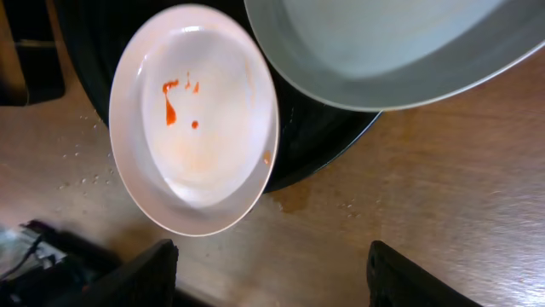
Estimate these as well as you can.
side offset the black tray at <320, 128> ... Right: 0.04m
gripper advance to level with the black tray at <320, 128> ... 0.12m
